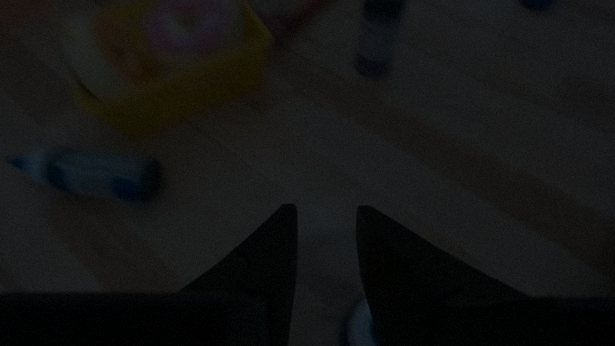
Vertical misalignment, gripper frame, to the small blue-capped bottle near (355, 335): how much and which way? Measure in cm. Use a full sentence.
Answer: Viewed through the wrist-mounted camera, the small blue-capped bottle near (355, 335) is displaced vertically from the gripper's boresight by 11.9 cm down.
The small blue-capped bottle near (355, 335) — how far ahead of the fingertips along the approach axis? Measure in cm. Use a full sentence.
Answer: Only counting the approach direction, the small blue-capped bottle near (355, 335) is forward of the fingertip plane by 6.8 cm.
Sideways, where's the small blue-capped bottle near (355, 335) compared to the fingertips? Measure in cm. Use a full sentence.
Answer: The off-center distance of the small blue-capped bottle near (355, 335) from the gripper centerline is 2.6 cm right.
